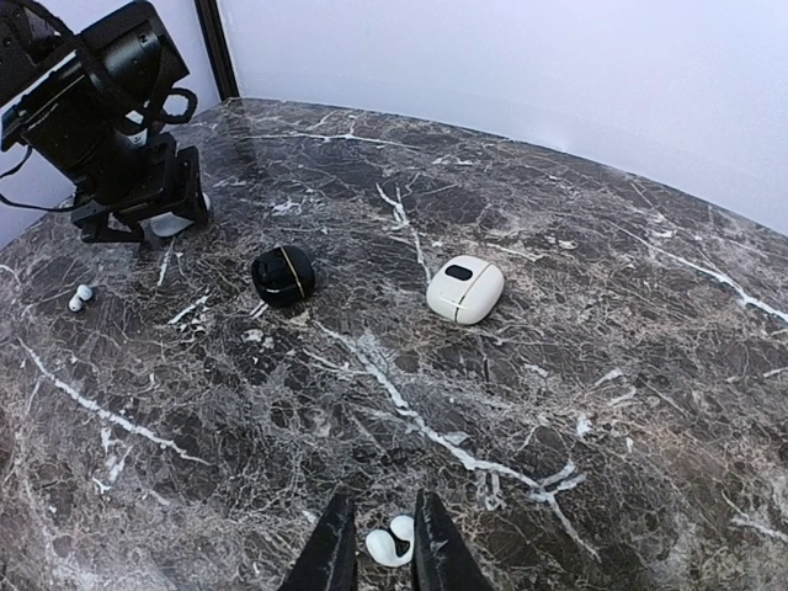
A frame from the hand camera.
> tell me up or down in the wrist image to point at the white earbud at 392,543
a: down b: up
a
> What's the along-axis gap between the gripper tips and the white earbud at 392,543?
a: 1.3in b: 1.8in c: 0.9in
b
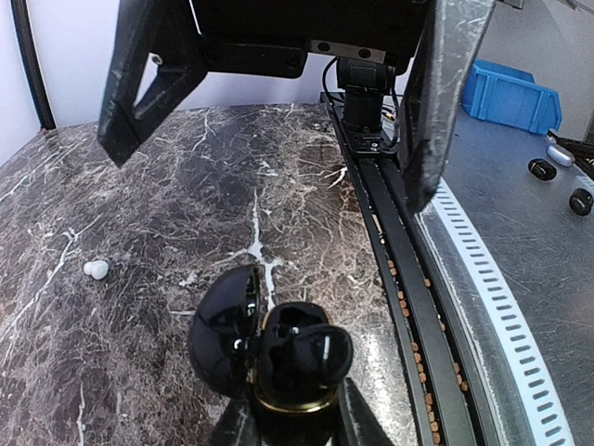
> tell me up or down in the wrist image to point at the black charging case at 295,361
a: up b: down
a
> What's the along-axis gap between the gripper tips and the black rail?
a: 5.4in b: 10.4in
a
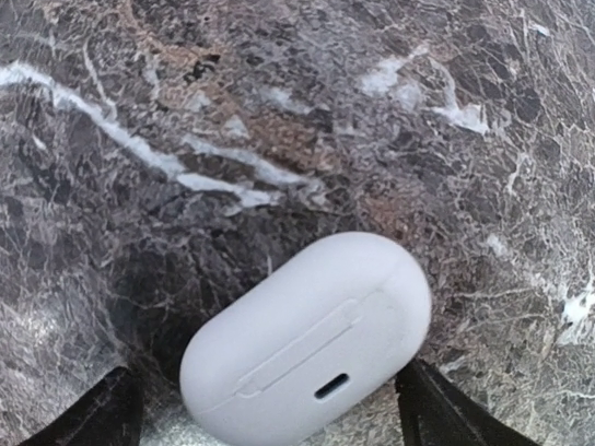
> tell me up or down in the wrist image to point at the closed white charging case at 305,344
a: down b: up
b
